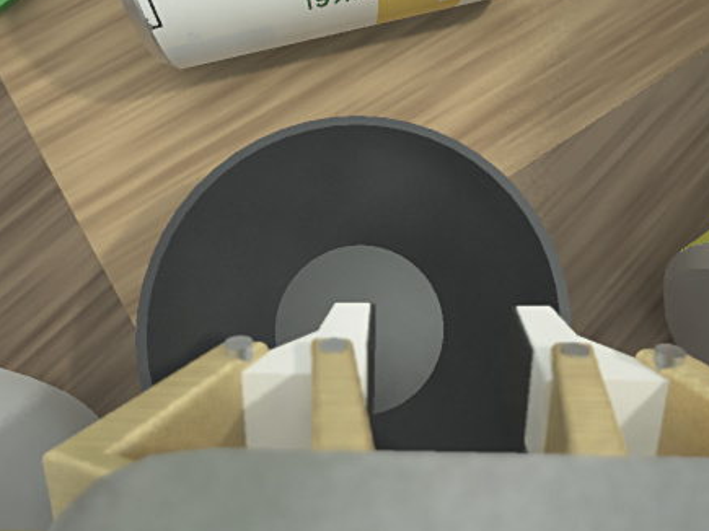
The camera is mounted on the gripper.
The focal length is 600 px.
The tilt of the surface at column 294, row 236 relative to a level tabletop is 47°.
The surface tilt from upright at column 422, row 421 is 43°.
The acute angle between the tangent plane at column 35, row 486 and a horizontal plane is 88°.
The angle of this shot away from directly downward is 12°.
